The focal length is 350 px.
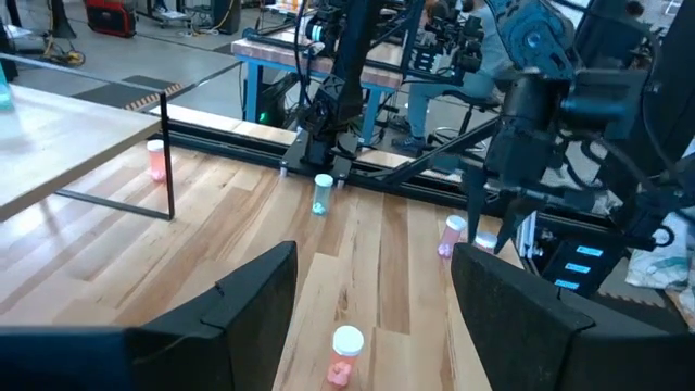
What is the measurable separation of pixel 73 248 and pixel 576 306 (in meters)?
0.508

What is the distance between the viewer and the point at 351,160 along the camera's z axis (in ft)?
2.184

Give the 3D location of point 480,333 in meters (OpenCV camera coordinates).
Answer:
(0.033, 0.034, 0.089)

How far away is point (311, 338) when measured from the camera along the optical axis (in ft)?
1.213

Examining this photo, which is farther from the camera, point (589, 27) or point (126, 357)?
point (589, 27)

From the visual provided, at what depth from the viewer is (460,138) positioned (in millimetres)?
584

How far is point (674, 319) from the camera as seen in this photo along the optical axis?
183.1 cm

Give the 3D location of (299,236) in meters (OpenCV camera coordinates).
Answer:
(-0.072, 0.054, 0.505)

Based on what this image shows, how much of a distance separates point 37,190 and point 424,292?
1.332 ft

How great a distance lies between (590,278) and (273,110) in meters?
1.789

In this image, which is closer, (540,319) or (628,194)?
(540,319)

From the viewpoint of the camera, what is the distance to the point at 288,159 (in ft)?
2.116

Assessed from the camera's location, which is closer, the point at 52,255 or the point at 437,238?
the point at 52,255

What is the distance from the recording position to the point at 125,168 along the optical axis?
0.566m

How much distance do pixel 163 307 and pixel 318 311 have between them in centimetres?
16.4

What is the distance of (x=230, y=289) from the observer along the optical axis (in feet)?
0.235

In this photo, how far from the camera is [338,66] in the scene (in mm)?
576

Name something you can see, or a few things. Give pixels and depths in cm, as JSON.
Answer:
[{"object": "pink bottle", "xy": [343, 354], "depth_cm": 29.9}]
